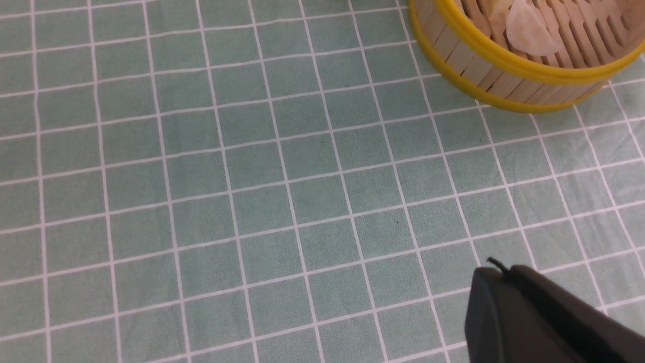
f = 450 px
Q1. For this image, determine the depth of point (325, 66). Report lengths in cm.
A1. Depth: 42.9 cm.

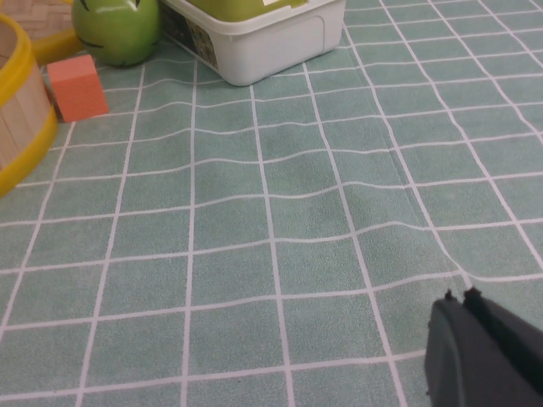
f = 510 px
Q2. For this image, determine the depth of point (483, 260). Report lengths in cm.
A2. Depth: 28.0 cm.

